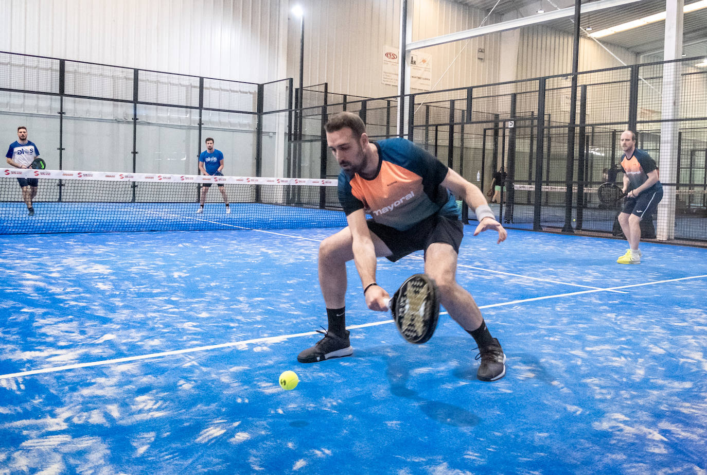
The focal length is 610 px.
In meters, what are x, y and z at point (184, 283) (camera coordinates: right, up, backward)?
(-1.49, -0.41, -5.40)

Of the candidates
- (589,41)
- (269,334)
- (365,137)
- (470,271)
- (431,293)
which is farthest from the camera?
(589,41)

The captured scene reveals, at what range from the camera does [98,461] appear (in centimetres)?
206

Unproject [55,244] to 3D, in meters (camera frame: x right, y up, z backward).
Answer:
(-3.83, -0.09, -7.84)

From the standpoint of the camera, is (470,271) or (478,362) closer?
(478,362)

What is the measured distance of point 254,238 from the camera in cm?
943

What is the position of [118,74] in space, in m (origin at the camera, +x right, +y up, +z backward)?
(-6.87, 4.76, -17.84)

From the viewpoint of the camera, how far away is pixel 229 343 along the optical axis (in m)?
3.57

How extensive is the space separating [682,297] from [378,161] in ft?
12.1

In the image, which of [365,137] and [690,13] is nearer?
[365,137]

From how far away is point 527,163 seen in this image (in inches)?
1064

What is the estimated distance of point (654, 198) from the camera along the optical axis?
784 cm

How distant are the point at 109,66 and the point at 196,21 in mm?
3276

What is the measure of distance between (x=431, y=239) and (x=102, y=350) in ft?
6.23

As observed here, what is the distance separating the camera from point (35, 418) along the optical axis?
7.89 feet

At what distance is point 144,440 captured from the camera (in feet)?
7.32

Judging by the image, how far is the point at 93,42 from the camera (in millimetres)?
17531

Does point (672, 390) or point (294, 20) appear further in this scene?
point (294, 20)

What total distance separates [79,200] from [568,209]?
12997mm

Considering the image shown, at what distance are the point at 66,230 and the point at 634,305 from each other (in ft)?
26.7

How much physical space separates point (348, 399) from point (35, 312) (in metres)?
2.56

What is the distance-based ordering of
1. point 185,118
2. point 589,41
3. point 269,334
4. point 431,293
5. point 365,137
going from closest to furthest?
point 431,293
point 365,137
point 269,334
point 185,118
point 589,41

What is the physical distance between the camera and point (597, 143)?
82.3 ft
